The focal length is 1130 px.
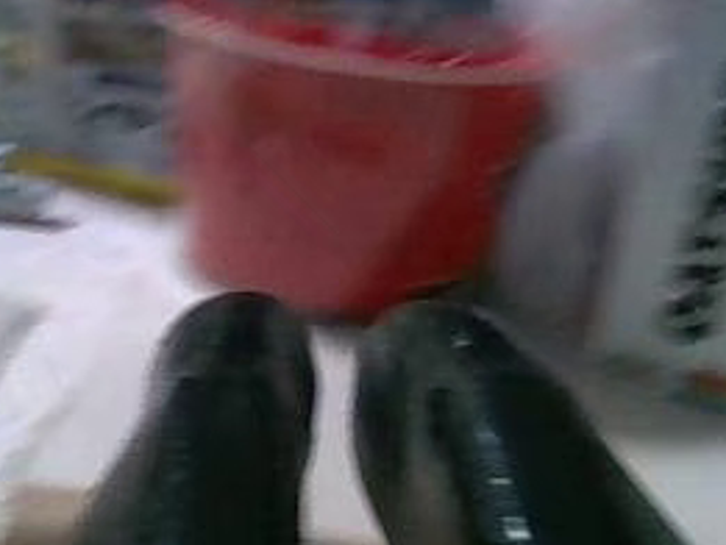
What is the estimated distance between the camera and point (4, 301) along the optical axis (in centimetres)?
32.5

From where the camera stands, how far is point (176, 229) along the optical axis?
1.346 ft

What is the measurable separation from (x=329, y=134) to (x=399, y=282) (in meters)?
0.054

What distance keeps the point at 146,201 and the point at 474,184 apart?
0.148 meters

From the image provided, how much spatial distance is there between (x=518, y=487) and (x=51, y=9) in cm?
38.3

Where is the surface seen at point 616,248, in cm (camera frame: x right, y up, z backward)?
(7.2, 0.7, -32.8)

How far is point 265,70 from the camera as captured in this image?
32.1 cm

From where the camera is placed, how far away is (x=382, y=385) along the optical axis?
0.312 feet

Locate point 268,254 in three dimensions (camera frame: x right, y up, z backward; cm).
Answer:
(-3.0, 0.6, -34.4)

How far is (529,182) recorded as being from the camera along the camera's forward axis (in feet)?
1.128

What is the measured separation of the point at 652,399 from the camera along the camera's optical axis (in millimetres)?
337

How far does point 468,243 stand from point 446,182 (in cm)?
2.7

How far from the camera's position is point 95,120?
423 millimetres

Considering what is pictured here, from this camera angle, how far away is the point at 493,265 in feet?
1.196

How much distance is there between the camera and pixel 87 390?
0.939ft

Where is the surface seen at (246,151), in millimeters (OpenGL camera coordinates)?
(-36, 37, -336)

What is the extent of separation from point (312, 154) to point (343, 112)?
16 millimetres
